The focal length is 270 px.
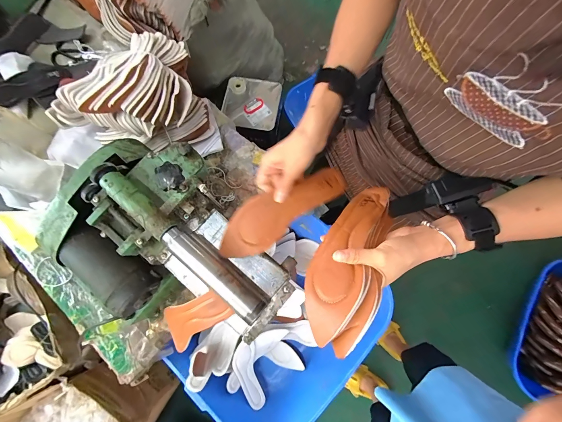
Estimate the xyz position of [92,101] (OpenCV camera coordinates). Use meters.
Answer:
(-0.354, -0.206, 0.500)

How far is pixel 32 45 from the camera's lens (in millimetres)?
793

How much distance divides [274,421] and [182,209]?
26.18 inches

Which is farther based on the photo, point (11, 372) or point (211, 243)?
point (11, 372)

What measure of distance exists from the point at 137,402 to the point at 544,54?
47.03 inches

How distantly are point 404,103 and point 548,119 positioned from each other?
0.17m

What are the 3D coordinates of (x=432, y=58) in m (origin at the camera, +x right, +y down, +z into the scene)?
(0.140, -0.142, 0.247)

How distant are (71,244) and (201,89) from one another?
33.47 inches

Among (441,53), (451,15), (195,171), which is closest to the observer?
(451,15)

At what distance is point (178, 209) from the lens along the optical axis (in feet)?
1.40

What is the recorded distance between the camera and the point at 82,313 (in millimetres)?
619

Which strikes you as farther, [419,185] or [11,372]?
[11,372]

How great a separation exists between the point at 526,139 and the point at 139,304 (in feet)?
1.84

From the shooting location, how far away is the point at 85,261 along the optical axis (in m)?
0.45

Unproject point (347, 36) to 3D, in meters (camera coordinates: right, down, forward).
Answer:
(0.086, -0.226, 0.345)

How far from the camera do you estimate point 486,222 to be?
0.31 metres

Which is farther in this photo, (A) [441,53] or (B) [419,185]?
(B) [419,185]

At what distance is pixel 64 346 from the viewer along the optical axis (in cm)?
77.1

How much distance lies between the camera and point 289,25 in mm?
1639

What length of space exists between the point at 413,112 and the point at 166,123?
0.47 metres

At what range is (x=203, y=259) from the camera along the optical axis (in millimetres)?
381

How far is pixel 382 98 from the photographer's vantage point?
1.330 feet

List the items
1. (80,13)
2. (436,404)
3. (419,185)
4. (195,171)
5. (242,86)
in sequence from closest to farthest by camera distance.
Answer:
(419,185) < (195,171) < (436,404) < (80,13) < (242,86)
